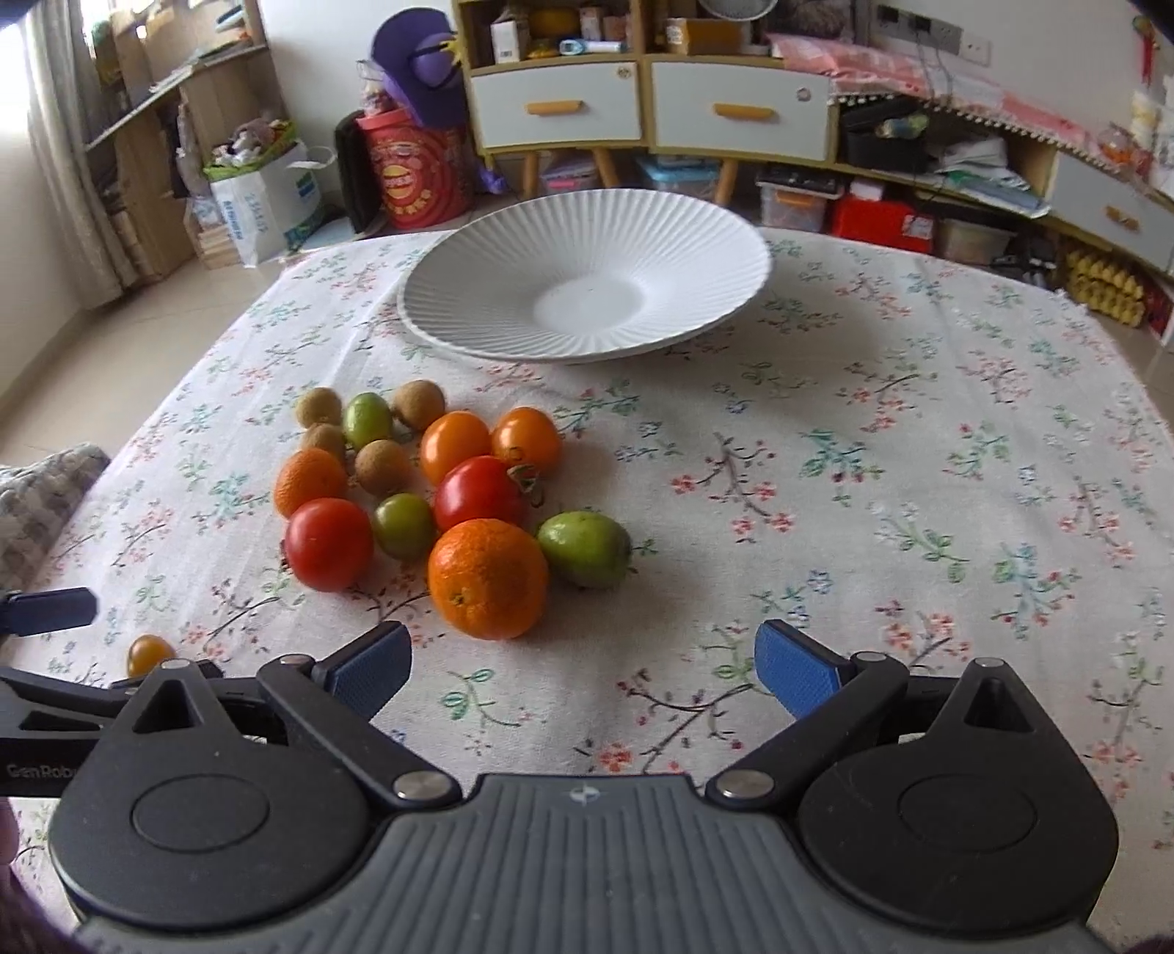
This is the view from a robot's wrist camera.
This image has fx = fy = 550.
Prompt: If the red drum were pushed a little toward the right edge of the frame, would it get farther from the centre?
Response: no

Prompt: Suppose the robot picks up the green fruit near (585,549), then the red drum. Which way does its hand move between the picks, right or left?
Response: left

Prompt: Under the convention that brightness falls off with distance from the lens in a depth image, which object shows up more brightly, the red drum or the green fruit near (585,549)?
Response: the green fruit

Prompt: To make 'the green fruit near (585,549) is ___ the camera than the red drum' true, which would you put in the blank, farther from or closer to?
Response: closer to

